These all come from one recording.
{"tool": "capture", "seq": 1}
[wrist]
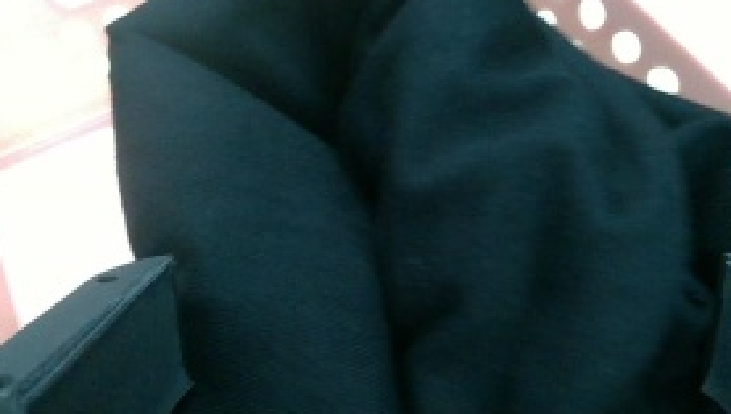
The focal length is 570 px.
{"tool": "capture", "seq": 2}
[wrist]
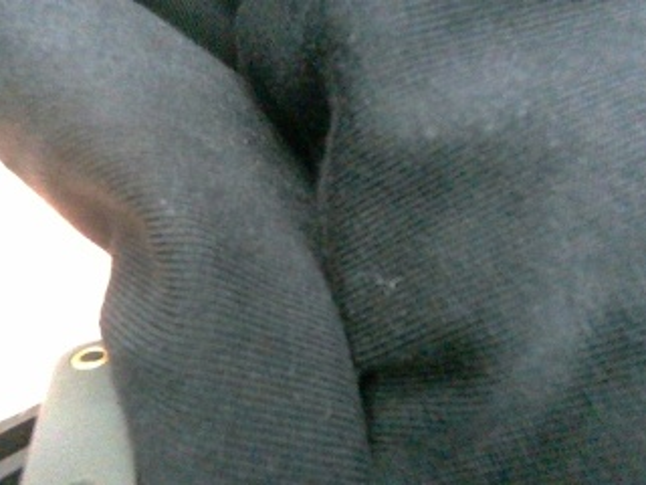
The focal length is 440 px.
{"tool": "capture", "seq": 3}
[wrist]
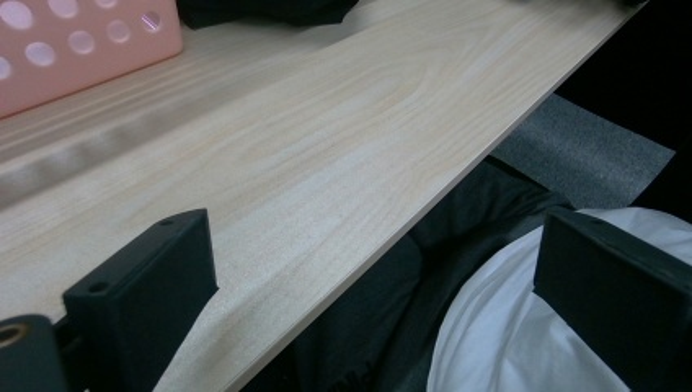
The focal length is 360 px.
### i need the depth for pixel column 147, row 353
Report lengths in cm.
approx. 6.5 centimetres

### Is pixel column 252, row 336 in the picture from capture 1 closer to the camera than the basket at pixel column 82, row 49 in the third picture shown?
yes

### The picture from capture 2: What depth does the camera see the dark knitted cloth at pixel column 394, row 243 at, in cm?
approx. 6.1 centimetres

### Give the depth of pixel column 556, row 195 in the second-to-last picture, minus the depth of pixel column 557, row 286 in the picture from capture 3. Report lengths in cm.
-2.7 centimetres

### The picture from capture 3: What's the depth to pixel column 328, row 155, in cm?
approx. 15.8 centimetres

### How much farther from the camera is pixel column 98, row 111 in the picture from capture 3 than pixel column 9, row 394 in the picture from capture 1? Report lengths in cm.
9.9 centimetres

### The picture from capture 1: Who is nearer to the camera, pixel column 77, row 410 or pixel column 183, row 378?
pixel column 77, row 410

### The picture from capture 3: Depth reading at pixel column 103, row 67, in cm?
approx. 15.7 centimetres

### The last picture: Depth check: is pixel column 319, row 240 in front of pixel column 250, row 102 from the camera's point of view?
yes

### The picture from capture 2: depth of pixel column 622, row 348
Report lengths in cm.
approx. 5.9 centimetres

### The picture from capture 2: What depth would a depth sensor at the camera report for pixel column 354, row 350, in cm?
approx. 6.2 centimetres

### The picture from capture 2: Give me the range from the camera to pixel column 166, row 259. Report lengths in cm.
approx. 5.6 centimetres

